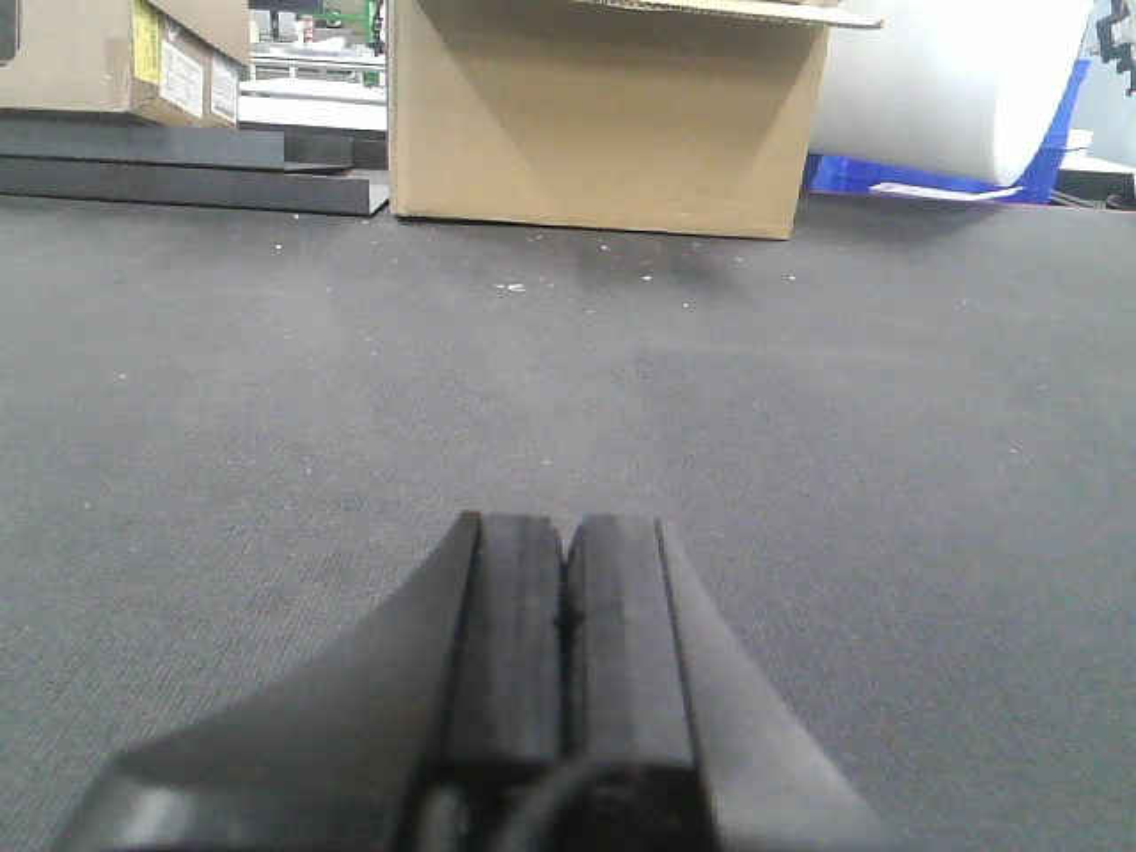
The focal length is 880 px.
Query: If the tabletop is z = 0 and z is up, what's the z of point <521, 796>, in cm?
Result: It's 14.3 cm up.
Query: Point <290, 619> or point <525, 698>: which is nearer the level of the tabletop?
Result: Point <290, 619> is lower.
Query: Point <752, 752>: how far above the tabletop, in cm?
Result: Its height is 15.1 cm.
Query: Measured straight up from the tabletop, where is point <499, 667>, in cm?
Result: Its height is 14.6 cm.
